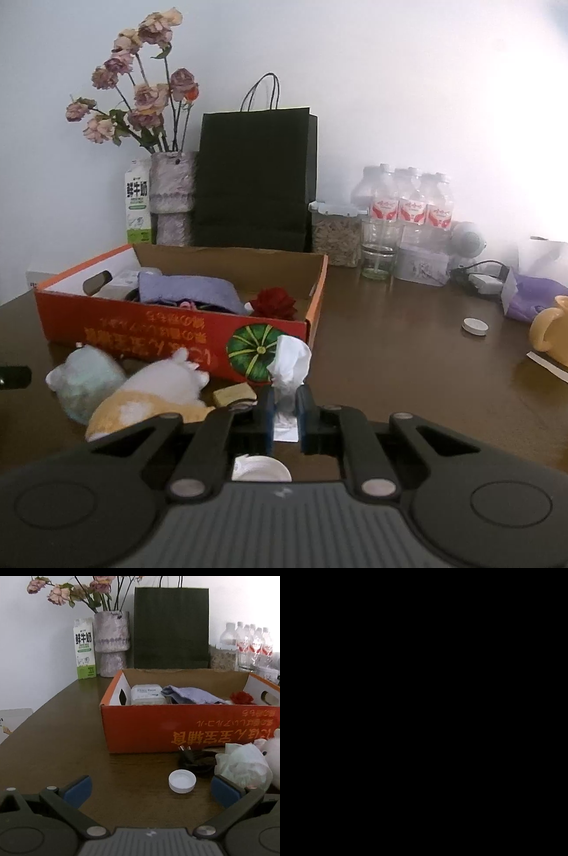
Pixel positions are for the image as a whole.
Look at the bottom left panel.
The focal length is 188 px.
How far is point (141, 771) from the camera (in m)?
0.229
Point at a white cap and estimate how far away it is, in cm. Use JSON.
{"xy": [182, 781], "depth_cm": 19.8}
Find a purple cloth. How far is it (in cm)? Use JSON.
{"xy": [191, 695], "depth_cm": 31.4}
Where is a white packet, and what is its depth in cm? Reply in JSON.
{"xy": [147, 694], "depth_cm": 33.8}
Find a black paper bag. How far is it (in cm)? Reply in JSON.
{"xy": [171, 628], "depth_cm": 55.4}
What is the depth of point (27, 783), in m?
0.202
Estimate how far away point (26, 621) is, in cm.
61.7
